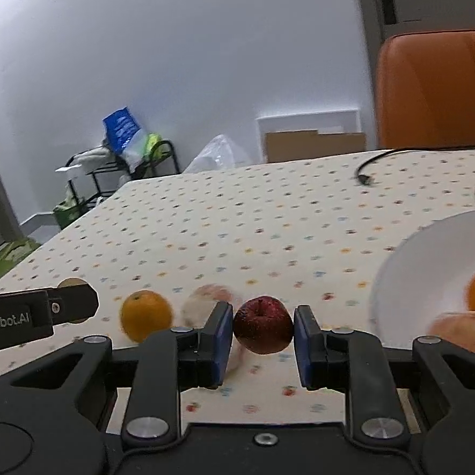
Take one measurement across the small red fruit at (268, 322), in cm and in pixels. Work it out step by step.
Actual size ≈ 1.8 cm
Opposite edges: (240, 342), (286, 311)
Size in pixels = √((286 - 240)² + (342 - 311)²) = 55 px
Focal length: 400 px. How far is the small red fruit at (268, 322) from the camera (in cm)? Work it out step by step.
Distance from the camera = focal length × actual size / size in pixels = 400 × 1.8 / 55 = 13.1 cm
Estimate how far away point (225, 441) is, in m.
0.054
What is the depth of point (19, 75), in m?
2.060
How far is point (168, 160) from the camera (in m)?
1.983
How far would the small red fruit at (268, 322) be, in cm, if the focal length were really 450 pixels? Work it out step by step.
Distance from the camera = focal length × actual size / size in pixels = 450 × 1.8 / 55 = 14.7 cm
